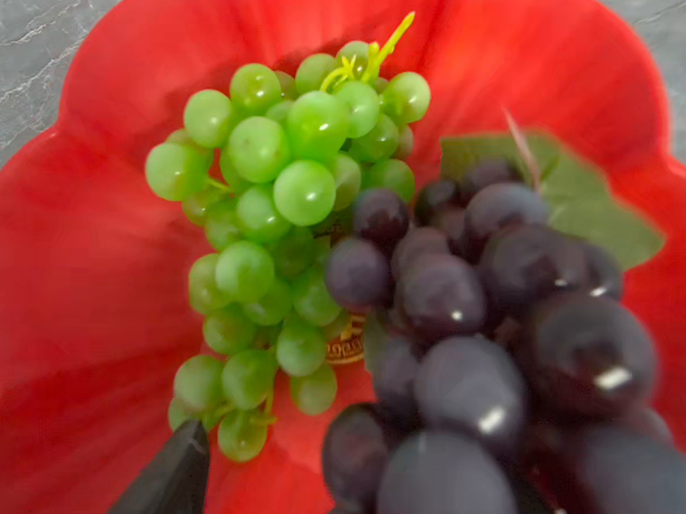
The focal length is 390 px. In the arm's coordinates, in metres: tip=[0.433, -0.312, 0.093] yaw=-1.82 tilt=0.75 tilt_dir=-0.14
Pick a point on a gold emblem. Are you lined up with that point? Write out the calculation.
Gold emblem: pixel (345, 354)
Where the gripper would land if it went straight down: (328, 410)
Error right in the image: about 0.007 m
Error up in the image: about 0.018 m
Image right, in the arm's axes = (cos(yaw), sin(yaw)) = (cos(-1.82), sin(-1.82)) = (-0.247, -0.969)
Image up, in the arm's axes = (-sin(yaw), cos(yaw)) = (0.969, -0.247)
Move = error right * image right + error up * image up = 0.007 * (-0.247, -0.969) + 0.018 * (0.969, -0.247) = (0.016, -0.011) m
New position = tip + move = (0.433, -0.312) + (0.016, -0.011) = (0.449, -0.323) m
Length of the move = sqrt(0.016^2 + (-0.011)^2) = 0.019 m
Lined up (within 0.02 m)? 0.019 < 0.02, so yes
